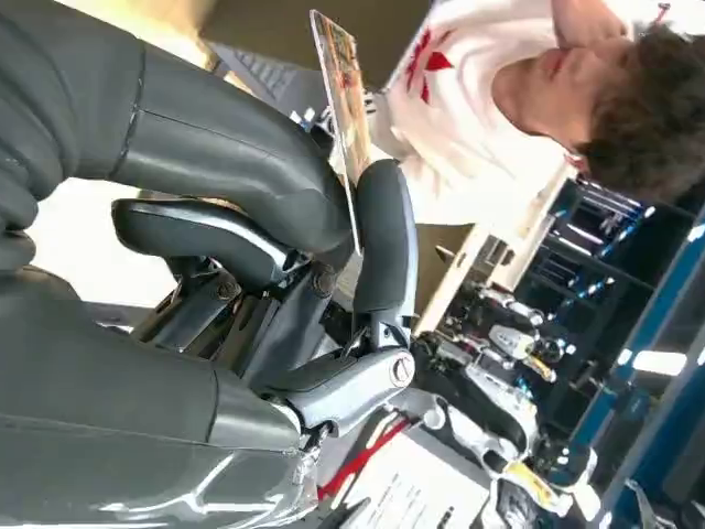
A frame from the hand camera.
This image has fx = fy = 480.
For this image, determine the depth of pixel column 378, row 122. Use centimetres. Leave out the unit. 88.2
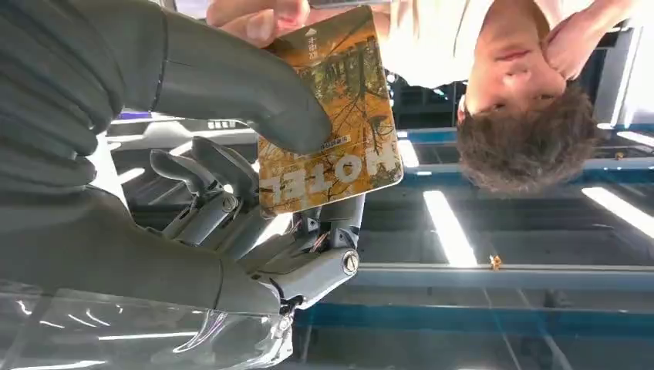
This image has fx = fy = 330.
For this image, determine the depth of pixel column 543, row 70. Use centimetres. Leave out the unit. 45.7
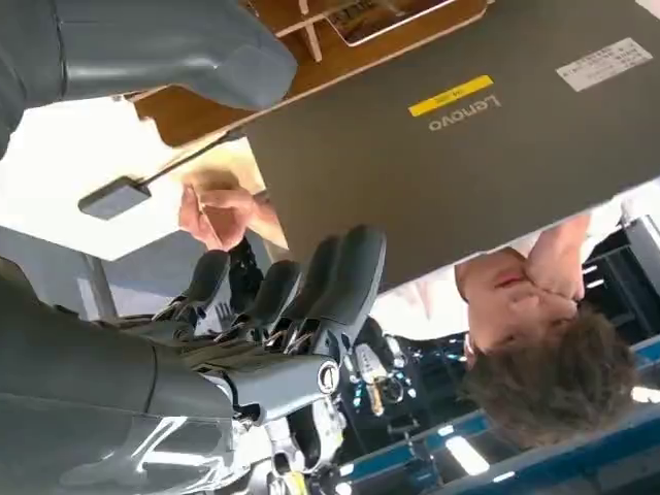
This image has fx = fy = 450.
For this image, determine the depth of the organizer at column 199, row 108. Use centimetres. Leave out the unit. 24.4
